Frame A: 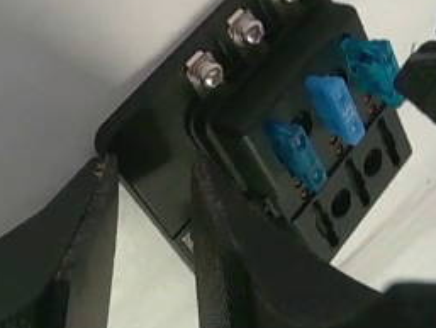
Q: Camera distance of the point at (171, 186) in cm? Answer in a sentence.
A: That's 16.2 centimetres.
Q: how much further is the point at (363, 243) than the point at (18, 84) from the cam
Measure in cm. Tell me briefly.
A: 10.5 centimetres farther.
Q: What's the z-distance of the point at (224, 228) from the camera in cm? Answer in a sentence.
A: I'd say 10.3 centimetres.
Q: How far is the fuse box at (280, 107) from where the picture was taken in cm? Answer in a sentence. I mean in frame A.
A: It's 15.7 centimetres away.
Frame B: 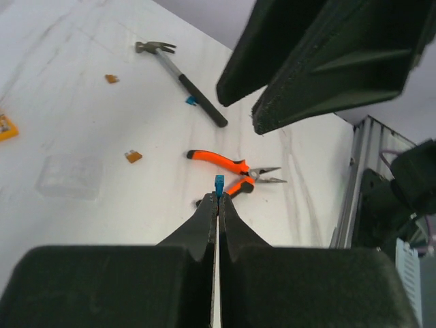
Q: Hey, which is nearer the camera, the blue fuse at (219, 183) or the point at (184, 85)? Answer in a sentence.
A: The blue fuse at (219, 183) is the nearer one.
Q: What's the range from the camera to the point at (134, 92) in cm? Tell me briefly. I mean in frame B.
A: 45.2 centimetres or so.
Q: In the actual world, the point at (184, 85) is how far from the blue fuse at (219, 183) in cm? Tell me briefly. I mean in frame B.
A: About 38.9 centimetres.
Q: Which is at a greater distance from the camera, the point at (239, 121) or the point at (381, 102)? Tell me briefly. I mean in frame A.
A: The point at (381, 102), by depth.
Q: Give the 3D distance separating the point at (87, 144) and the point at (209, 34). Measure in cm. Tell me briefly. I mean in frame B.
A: ~47.8 centimetres
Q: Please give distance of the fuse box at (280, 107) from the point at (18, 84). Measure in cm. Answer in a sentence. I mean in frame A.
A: My estimate is 6.1 centimetres.
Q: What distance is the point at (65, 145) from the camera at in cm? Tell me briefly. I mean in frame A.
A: Around 14.3 centimetres.
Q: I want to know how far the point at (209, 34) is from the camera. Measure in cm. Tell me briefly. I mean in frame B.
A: Depth: 69.1 centimetres.
